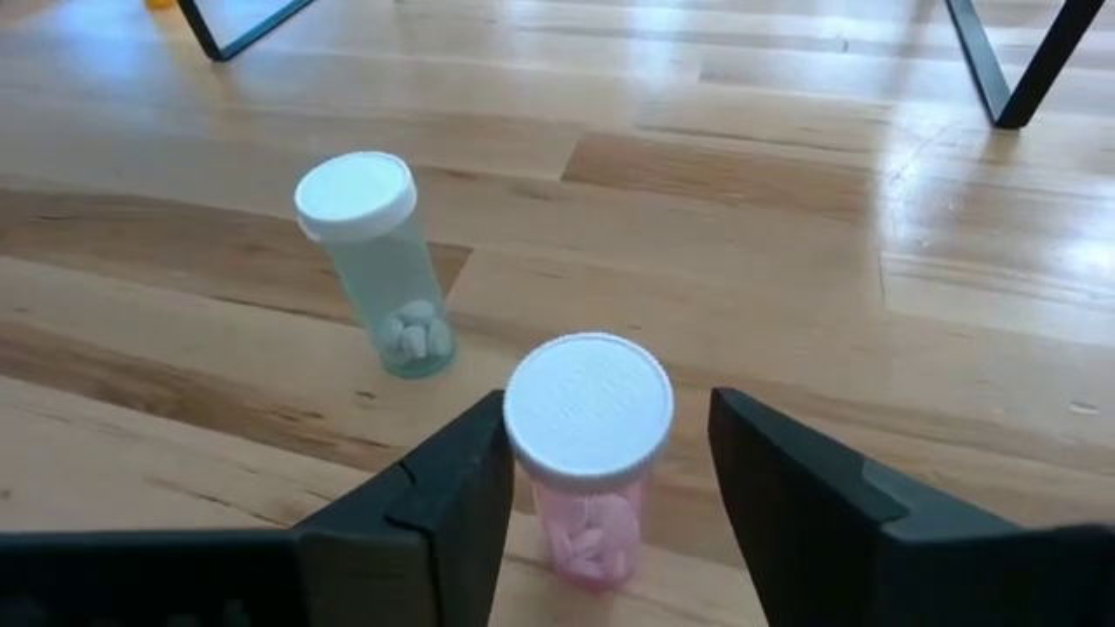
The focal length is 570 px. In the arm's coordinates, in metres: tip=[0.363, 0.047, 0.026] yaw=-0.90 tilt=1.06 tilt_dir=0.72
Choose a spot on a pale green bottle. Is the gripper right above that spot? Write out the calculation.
Pale green bottle: at (385, 262)
Where the gripper would land: (623, 408)
Offset right in the image: about -0.054 m
Offset up in the image: about 0.039 m
Image right, in the arm's axes = (cos(yaw), sin(yaw)) = (cos(-0.90), sin(-0.90)) = (0.622, -0.783)
Image up, in the arm's axes = (-sin(yaw), cos(yaw)) = (0.783, 0.622)
Move = offset right * image right + offset up * image up = -0.054 * (0.622, -0.783) + 0.039 * (0.783, 0.622) = (-0.003, 0.067) m
Target = tip + move = (0.363, 0.047) + (-0.003, 0.067) = (0.360, 0.114) m
Length of the move = sqrt((-0.003)^2 + 0.067^2) = 0.067 m
Lined up (within 0.02 m)? 0.067 >= 0.02, so no
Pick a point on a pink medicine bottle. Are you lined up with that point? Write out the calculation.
Pink medicine bottle: at (586, 521)
Where the gripper would land: (623, 408)
Offset right in the image: about -0.008 m
Offset up in the image: about -0.021 m
Image right, in the arm's axes = (cos(yaw), sin(yaw)) = (cos(-0.90), sin(-0.90)) = (0.622, -0.783)
Image up, in the arm's axes = (-sin(yaw), cos(yaw)) = (0.783, 0.622)
Move = offset right * image right + offset up * image up = -0.008 * (0.622, -0.783) + (-0.021) * (0.783, 0.622) = (-0.021, -0.007) m
Target = tip + move = (0.363, 0.047) + (-0.021, -0.007) = (0.342, 0.040) m
Length of the move = sqrt((-0.021)^2 + (-0.007)^2) = 0.022 m
Lined up (within 0.02 m)? 0.022 >= 0.02, so no
